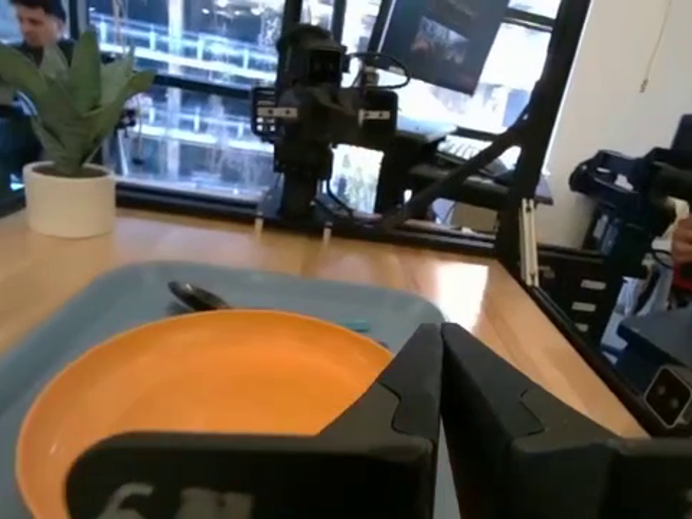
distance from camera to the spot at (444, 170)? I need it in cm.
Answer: 120.1 centimeters
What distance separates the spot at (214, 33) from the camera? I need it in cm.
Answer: 315.0 centimeters
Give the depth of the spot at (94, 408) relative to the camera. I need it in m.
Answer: 0.309 meters
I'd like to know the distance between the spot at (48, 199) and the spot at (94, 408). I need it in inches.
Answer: 15.3 inches
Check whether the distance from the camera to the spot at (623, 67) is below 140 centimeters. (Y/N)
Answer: N
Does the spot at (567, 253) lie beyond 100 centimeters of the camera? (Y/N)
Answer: N
